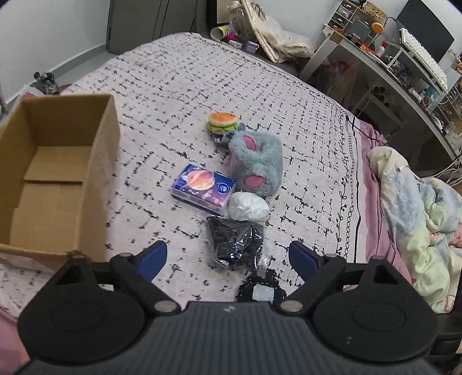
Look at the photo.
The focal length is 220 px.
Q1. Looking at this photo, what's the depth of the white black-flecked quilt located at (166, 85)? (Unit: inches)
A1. Around 15.3 in.

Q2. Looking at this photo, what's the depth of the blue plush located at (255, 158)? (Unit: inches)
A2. Around 10.1 in.

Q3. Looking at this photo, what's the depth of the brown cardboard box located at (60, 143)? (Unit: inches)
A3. Around 9.5 in.

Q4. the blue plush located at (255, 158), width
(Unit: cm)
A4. 7.0 cm or so.

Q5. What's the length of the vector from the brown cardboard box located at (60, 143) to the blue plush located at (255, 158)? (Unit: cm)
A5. 28.5 cm

